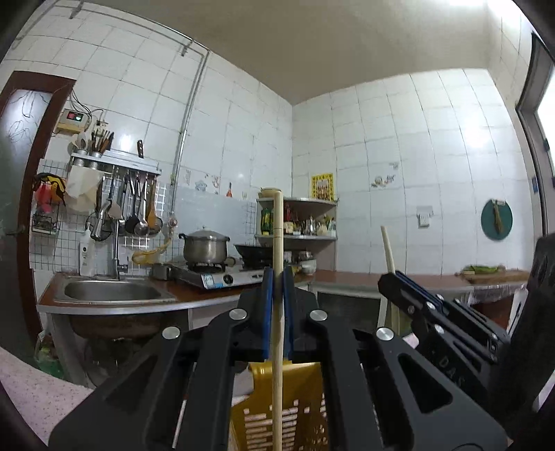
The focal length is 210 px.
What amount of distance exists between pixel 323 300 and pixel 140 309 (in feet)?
3.724

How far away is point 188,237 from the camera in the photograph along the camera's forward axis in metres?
1.024

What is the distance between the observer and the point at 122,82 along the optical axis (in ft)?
2.955

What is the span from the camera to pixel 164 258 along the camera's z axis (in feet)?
3.861

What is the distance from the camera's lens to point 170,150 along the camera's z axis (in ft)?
4.109

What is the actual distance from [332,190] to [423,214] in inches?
35.05

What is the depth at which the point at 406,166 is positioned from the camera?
1567mm

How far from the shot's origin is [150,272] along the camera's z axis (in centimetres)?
108.9

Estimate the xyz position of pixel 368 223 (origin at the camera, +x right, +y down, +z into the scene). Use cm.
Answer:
(79.4, 2.4, 174.9)

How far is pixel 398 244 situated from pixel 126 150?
207.7 cm

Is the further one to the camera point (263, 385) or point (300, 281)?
point (300, 281)

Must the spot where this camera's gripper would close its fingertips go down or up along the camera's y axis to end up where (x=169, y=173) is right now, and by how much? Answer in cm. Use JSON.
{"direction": "up", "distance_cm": 34.3}

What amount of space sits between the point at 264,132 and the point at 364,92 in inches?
45.74

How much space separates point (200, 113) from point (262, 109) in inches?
31.23

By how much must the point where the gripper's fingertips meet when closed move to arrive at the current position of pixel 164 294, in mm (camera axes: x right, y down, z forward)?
(-477, 274, 653)

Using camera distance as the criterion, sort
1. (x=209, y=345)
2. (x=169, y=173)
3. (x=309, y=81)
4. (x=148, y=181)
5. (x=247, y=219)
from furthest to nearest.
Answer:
(x=309, y=81), (x=247, y=219), (x=169, y=173), (x=148, y=181), (x=209, y=345)

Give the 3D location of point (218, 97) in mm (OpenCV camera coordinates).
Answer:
(-497, -1052, 1559)

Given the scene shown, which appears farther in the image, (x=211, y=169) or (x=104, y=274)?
(x=211, y=169)

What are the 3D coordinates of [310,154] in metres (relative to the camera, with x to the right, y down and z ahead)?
(0.358, -0.716, 2.203)

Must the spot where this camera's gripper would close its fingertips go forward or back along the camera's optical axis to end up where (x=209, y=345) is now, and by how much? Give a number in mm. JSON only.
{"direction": "back", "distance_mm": 69}

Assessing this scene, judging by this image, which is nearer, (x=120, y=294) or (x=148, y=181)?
(x=120, y=294)

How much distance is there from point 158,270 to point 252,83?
193.9cm

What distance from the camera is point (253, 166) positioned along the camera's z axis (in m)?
1.866

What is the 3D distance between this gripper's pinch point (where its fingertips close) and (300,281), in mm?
1278

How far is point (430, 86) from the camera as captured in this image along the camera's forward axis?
4.510 feet

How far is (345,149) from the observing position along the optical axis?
6.411 ft

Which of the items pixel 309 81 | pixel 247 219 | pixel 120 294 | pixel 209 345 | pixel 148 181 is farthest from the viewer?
pixel 309 81
